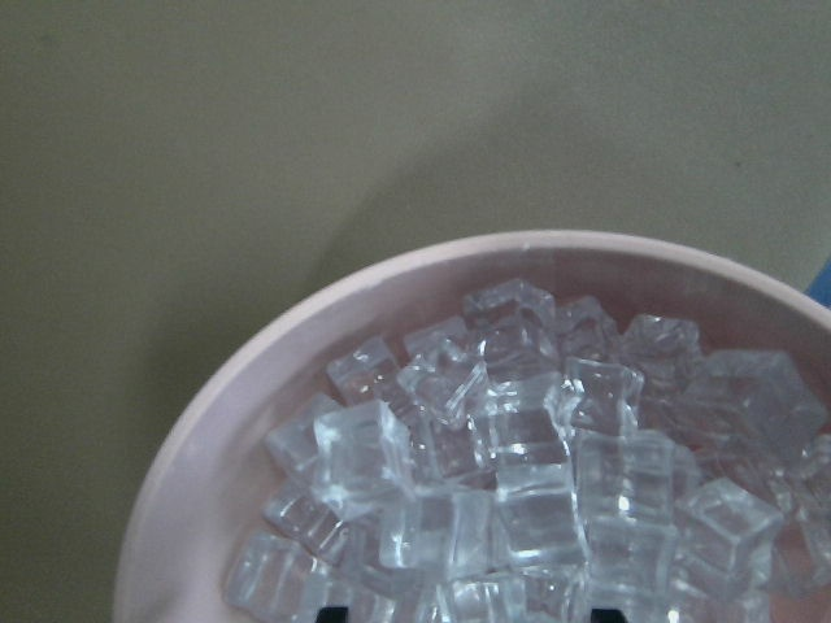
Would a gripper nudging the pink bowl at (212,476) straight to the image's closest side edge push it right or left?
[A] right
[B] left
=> [B] left
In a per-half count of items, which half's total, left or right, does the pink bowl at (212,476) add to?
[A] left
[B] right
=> [A] left
